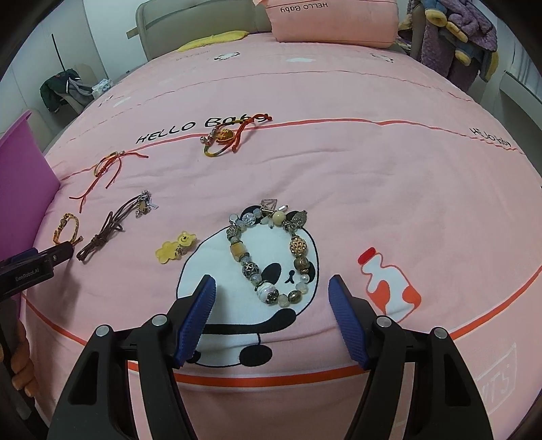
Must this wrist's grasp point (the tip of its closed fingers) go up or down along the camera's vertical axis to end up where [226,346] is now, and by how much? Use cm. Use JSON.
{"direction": "down", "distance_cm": 2.8}

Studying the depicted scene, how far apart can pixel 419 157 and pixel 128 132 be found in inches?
17.33

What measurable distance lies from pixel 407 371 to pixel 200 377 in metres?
0.116

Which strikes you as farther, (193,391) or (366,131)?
(366,131)

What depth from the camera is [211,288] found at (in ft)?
0.368

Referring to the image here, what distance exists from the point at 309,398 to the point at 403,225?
5.12 inches

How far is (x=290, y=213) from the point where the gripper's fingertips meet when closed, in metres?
0.055

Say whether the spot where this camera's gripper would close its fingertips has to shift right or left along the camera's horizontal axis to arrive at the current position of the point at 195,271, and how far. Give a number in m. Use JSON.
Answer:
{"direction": "left", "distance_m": 0.052}

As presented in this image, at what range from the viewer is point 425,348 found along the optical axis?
0.191 feet

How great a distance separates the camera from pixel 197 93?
0.317 meters

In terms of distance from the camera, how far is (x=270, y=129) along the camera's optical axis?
0.215 metres

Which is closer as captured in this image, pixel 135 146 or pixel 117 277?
pixel 117 277

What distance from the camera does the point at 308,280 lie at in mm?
121

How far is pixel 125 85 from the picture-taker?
631mm

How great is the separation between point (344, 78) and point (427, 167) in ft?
0.930

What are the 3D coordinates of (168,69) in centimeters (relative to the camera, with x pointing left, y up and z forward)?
(43.9, 68.3, 59.5)

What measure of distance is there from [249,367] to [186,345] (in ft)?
0.145

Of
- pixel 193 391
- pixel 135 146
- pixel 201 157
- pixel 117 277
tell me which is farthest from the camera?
pixel 135 146

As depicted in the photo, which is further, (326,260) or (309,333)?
(326,260)

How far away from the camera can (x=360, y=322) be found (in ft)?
0.247

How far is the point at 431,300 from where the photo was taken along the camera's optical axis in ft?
0.322

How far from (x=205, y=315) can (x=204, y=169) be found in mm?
143

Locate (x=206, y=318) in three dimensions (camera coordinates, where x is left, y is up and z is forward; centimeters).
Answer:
(3.4, -4.5, 9.7)

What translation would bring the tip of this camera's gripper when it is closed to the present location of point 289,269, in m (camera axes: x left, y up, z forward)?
(-0.009, 0.013, -0.001)

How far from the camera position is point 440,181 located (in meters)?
0.154

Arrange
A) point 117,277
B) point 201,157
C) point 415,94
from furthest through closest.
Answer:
point 415,94 → point 201,157 → point 117,277

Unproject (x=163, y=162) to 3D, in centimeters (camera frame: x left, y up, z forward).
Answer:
(12.3, 7.7, 20.2)
